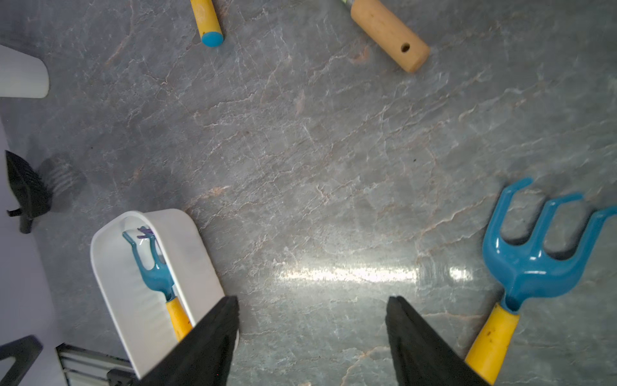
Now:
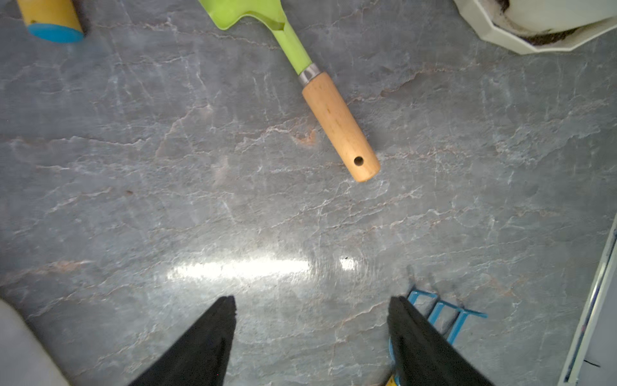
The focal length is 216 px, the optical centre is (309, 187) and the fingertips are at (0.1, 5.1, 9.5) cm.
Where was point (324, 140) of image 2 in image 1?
[376, 52]
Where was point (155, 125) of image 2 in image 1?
[259, 81]
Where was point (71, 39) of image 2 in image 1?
[218, 41]
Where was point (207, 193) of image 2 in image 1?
[292, 122]
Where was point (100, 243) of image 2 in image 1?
[233, 172]
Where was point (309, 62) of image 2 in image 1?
out of view
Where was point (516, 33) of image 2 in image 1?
out of view
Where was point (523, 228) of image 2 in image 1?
out of view
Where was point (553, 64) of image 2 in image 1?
out of view
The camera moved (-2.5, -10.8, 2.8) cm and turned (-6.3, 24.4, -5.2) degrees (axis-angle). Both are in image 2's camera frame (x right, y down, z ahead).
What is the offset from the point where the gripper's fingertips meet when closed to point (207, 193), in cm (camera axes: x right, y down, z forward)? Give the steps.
Same point in image 1: (292, 122)
Lens distortion: small
Corrected for the turn = (292, 122) rotated by (6.3, -24.4, 5.2) degrees = (195, 78)
Shift in y = 78 - 193 = -115 px
Pixels from centre = 78 - 187 = -109 px
Depth = (focal length * move down - pixels from centre * move ahead) / shift = (216 * (-10.8) - (-109) * 2.8) / (-115) = (-2332.8 - (-305.2)) / (-115) = -2027.6 / (-115) = 17.6 cm
Right of the camera = (x - centre x) * depth / focal length = (207 - 309) * 17.6 / 216 = -8.3 cm
Down from the camera = (y - centre y) * depth / focal length = (193 - 187) * 17.6 / 216 = 0.5 cm
Offset = (right, down, depth) - fingertips = (-8.3, 0.5, 17.6) - (0.1, 5.1, 9.5) = (-8.4, -4.6, 8.1) cm
Between the fingers? no
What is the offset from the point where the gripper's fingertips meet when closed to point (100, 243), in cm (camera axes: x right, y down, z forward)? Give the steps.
Same point in image 1: (233, 172)
Lens distortion: small
Corrected for the turn = (233, 172) rotated by (6.3, -24.4, 5.2) degrees = (103, 125)
Shift in y = 125 - 243 = -118 px
Pixels from centre = 125 - 187 = -62 px
Depth = (focal length * move down - pixels from centre * move ahead) / shift = (216 * (-10.8) - (-62) * 2.8) / (-118) = (-2332.8 - (-173.6)) / (-118) = -2159.2 / (-118) = 18.3 cm
Right of the camera: about -17.8 cm
Down from the camera: about 4.5 cm
Offset = (right, down, depth) - fingertips = (-17.8, 4.5, 18.3) - (0.1, 5.1, 9.5) = (-17.9, -0.6, 8.8) cm
Between the fingers? no
